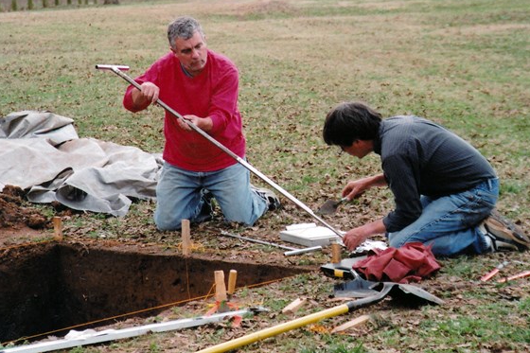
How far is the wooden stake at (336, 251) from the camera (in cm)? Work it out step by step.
Opposite edges: (336, 242), (336, 263)
Physical size: about 14.3 cm
Apparent size = 263 - 242 = 21 px
Focal length: about 880 px
Depth = focal length * physical size / apparent size = 880 * 14.3 / 21 = 599.2 cm
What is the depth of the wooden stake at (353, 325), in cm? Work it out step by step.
Opposite edges: (331, 333), (370, 316)
Physical size: about 22.8 cm
Apparent size = sqrt((370 - 331)^2 + (333 - 316)^2) = 43 px
Depth = focal length * physical size / apparent size = 880 * 22.8 / 43 = 466.6 cm
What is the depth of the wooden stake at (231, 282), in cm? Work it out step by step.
Opposite edges: (233, 269), (230, 295)
Physical size: about 16.6 cm
Apparent size = sqrt((233 - 230)^2 + (295 - 269)^2) = 26 px
Depth = focal length * physical size / apparent size = 880 * 16.6 / 26 = 561.8 cm
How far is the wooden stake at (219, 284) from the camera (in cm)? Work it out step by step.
Opposite edges: (219, 270), (221, 301)
Physical size: about 18.8 cm
Apparent size = sqrt((221 - 219)^2 + (301 - 270)^2) = 31 px
Depth = focal length * physical size / apparent size = 880 * 18.8 / 31 = 533.7 cm
